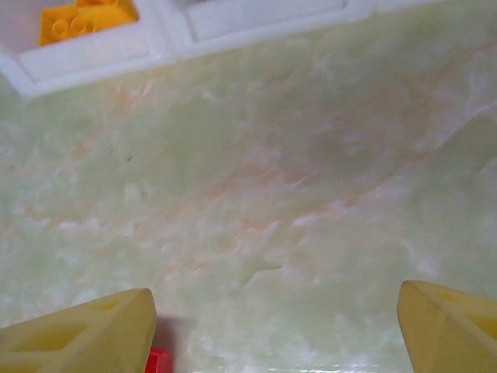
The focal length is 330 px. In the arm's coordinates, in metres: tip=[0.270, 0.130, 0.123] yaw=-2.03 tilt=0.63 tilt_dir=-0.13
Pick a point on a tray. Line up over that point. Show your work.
Tray: at (267, 9)
Going straight down, the gripper lands at: (317, 259)
Error right in the image ≈ -0.017 m
Error up in the image ≈ 0.142 m
Image right, in the arm's axes = (cos(yaw), sin(yaw)) = (cos(-2.03), sin(-2.03)) = (-0.443, -0.896)
Image up, in the arm's axes = (-sin(yaw), cos(yaw)) = (0.896, -0.443)
Move = error right × image right + error up × image up = -0.017 × (-0.443, -0.896) + 0.142 × (0.896, -0.443) = (0.135, -0.048) m
Goal = tip + move = (0.270, 0.130) + (0.135, -0.048) = (0.405, 0.082) m
Length of the move = √(0.135² + (-0.048)²) = 0.143 m
Lined up before the move (within 0.02 m)? 0.143 ≥ 0.02, so no
